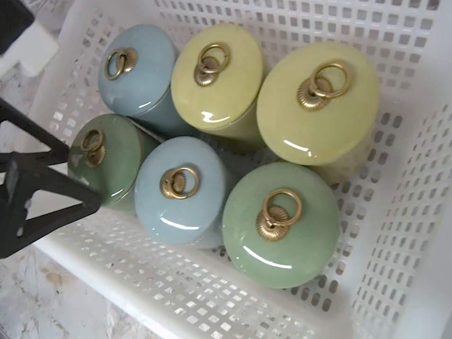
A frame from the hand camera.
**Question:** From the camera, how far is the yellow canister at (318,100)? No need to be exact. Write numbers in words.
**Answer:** Twenty centimetres.

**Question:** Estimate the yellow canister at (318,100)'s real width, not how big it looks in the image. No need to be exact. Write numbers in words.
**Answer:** Eight centimetres.

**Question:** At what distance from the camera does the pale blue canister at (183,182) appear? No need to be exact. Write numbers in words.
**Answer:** Twenty-four centimetres.

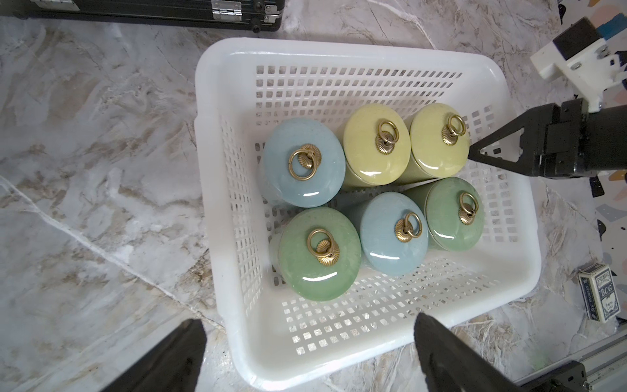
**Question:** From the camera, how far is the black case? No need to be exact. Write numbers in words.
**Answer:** Twenty-six centimetres.

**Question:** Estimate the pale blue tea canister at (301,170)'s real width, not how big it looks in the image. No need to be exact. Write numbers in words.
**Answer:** Eight centimetres.

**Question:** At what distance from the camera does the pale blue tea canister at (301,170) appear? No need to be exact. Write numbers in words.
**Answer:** Nineteen centimetres.

